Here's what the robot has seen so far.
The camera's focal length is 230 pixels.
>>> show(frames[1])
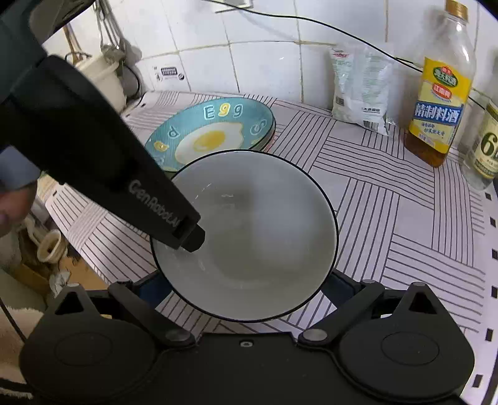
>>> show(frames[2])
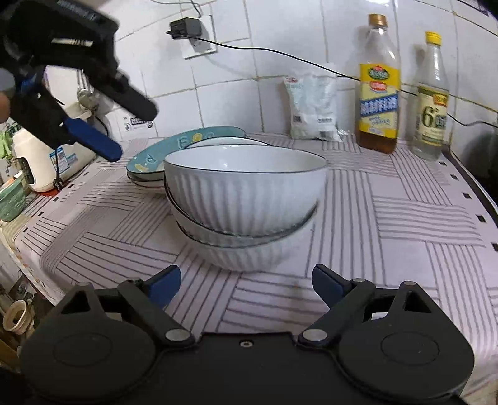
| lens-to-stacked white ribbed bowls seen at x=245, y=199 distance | 125 millimeters. |
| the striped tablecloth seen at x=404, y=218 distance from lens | 232 millimeters. |
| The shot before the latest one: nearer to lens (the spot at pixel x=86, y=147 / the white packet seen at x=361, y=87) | The spot at pixel x=86, y=147. |
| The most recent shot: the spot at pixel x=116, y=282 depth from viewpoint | 215 millimeters. |
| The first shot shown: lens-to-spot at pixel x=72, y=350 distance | 39 millimeters. |
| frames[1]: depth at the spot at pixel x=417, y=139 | 278 millimeters. |
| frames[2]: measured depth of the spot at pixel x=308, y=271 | 199 millimeters. |
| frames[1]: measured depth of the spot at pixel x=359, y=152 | 316 millimeters. |
